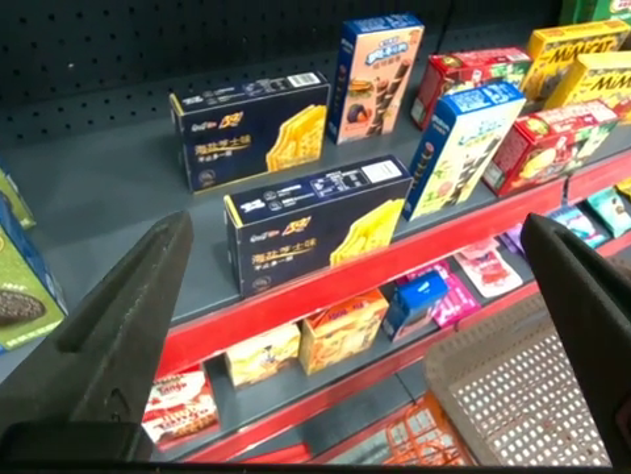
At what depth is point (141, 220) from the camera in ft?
1.528

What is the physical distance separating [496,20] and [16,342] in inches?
33.48

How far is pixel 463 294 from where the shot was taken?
989mm

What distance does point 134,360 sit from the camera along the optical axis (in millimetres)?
86

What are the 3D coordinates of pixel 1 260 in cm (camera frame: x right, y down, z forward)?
(-20.8, 1.5, 28.7)

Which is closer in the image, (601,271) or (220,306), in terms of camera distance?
(601,271)

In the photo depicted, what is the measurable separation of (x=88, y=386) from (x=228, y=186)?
1.491ft

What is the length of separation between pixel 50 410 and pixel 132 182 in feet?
1.574

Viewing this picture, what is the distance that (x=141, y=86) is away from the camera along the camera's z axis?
0.549 meters

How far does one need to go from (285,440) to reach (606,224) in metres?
1.085

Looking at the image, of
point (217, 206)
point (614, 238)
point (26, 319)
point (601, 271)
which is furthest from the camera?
point (614, 238)

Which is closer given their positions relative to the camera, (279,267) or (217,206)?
(279,267)

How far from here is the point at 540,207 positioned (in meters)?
0.583

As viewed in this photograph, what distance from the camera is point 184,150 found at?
17.57 inches

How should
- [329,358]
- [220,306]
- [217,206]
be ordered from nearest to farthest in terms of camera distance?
[220,306]
[217,206]
[329,358]

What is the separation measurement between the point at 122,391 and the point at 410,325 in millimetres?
840

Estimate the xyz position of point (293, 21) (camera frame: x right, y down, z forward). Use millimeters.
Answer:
(-31, -295, 588)

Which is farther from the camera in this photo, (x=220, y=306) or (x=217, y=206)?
(x=217, y=206)

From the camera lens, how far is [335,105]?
0.537 metres

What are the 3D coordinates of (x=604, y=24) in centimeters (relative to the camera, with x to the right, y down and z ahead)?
(43.3, -32.0, 62.8)

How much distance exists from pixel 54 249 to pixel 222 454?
0.515 metres

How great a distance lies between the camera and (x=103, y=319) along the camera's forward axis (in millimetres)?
81

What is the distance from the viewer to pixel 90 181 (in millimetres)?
499
